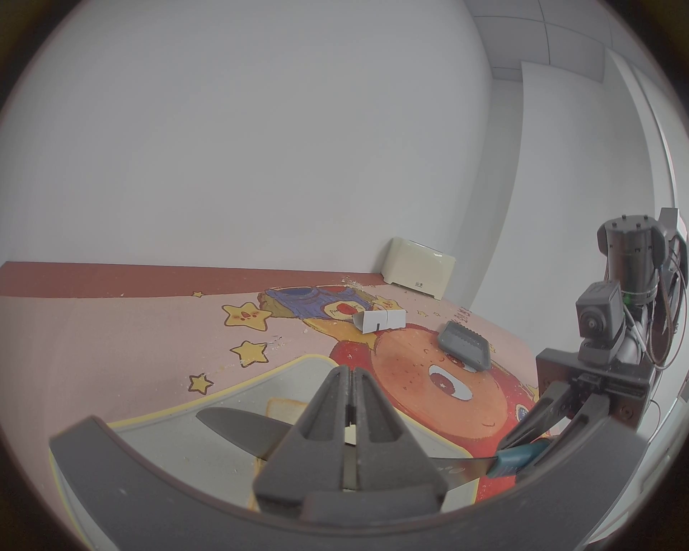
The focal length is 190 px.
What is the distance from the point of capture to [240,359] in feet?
0.489

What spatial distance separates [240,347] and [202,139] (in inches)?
12.11

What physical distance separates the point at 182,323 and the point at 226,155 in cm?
26.4

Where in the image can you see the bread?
(286, 410)

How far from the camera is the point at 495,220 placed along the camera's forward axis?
3.081 feet

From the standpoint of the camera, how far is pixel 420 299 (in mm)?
552

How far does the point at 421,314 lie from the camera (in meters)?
0.432

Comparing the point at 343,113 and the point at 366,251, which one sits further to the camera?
the point at 366,251

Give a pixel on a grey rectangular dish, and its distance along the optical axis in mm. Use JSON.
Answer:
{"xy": [464, 344], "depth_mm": 318}

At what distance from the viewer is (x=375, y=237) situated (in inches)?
23.58

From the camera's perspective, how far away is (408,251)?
0.590 m

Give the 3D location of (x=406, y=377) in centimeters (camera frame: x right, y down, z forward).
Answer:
(7.2, 12.1, 19.7)

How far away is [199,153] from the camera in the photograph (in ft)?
0.696

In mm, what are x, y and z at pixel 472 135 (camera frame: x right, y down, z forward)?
(727, -799, 783)

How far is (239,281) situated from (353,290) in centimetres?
24.9

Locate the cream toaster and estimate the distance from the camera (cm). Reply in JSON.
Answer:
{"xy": [419, 267], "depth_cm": 59.8}

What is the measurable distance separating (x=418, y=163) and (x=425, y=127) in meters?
0.145

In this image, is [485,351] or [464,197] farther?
[464,197]

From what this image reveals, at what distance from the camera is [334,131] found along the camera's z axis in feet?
1.156

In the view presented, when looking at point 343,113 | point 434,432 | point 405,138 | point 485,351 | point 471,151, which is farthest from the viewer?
point 471,151
